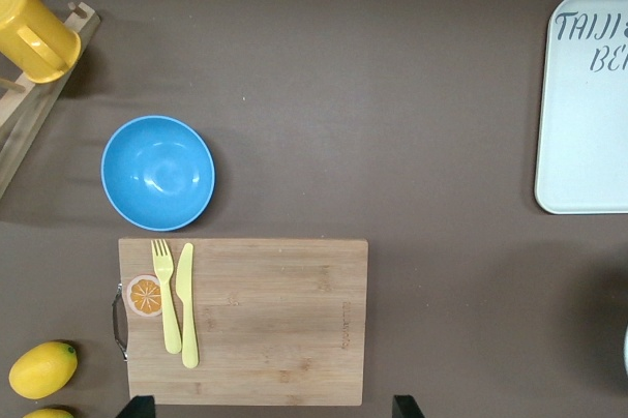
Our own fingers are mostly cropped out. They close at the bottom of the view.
[request] The cutting board at pixel [266, 310] closer than 20 centimetres to the fingertips?
(A) No (B) Yes
[reply] A
